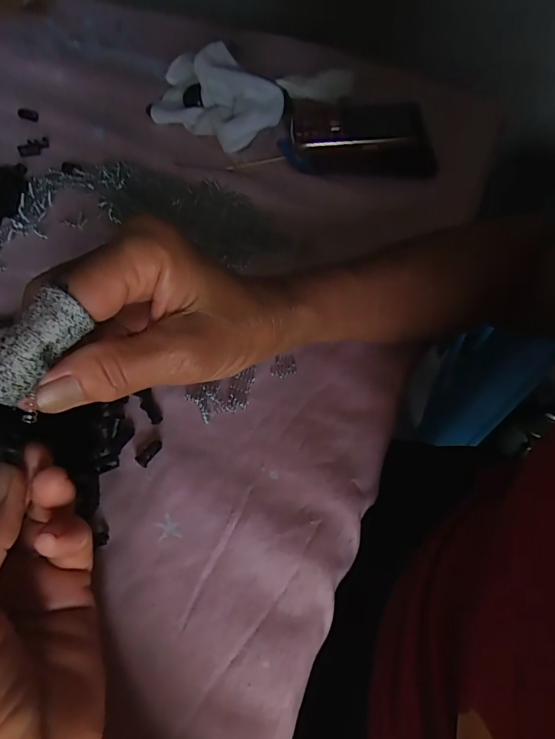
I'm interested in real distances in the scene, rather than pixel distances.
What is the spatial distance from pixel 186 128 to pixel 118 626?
1.424ft

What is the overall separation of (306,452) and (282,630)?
0.09 m

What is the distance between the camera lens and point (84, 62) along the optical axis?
51.8cm

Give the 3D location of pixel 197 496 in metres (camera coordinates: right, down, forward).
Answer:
(-0.045, 0.071, 0.251)

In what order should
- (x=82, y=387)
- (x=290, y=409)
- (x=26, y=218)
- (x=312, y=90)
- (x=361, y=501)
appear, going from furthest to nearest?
(x=312, y=90) → (x=26, y=218) → (x=290, y=409) → (x=361, y=501) → (x=82, y=387)

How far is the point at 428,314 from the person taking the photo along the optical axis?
0.29 metres

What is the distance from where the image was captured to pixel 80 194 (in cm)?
38.7

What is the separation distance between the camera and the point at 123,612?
0.22 metres

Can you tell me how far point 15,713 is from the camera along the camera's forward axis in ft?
0.47

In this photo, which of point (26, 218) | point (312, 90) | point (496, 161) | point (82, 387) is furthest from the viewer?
point (496, 161)

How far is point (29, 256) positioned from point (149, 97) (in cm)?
24.6

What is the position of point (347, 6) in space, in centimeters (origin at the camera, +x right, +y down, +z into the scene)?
(8.3, -43.1, 53.0)

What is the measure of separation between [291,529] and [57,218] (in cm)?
31.6

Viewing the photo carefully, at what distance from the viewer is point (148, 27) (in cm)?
56.7

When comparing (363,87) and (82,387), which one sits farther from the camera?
(363,87)

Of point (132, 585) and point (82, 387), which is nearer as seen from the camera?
point (82, 387)

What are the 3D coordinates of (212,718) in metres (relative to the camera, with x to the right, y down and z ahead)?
(-0.029, 0.154, 0.197)

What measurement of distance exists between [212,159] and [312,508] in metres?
0.33

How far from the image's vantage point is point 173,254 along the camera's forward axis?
0.603ft

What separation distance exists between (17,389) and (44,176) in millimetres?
316

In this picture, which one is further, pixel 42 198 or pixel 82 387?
pixel 42 198

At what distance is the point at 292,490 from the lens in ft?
0.83

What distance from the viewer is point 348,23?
58.4cm
